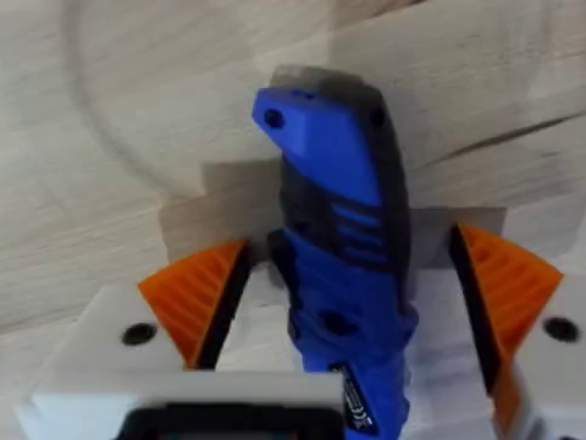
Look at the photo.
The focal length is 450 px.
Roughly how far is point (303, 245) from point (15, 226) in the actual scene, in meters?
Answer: 0.128
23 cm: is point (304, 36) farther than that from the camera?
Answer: no
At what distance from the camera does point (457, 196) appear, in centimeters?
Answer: 18.8
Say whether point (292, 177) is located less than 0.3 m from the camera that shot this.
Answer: yes
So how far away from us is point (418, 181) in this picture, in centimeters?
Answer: 18.6
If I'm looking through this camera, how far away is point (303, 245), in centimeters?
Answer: 18.3
